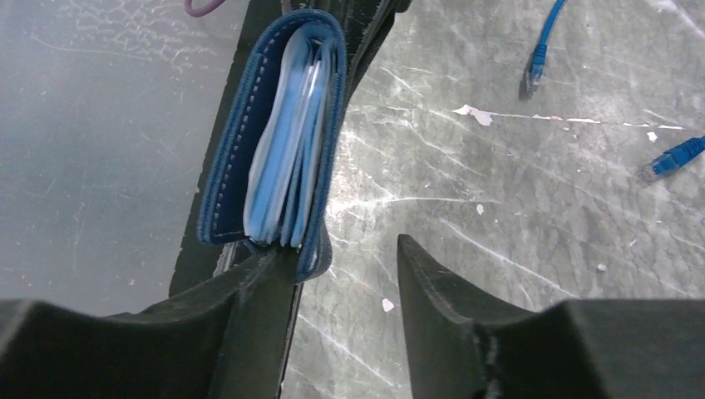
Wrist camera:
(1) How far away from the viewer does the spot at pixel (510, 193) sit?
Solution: 0.288 m.
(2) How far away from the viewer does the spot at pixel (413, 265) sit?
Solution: 0.107 m.
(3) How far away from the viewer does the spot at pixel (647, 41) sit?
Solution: 0.296 m.
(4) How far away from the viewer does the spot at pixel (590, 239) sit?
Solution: 0.268 m.
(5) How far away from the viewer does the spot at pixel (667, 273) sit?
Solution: 0.253 m.
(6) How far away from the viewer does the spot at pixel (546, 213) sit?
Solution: 0.279 m.
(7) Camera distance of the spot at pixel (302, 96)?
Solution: 0.103 m.
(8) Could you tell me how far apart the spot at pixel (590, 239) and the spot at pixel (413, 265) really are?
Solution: 0.225 m.
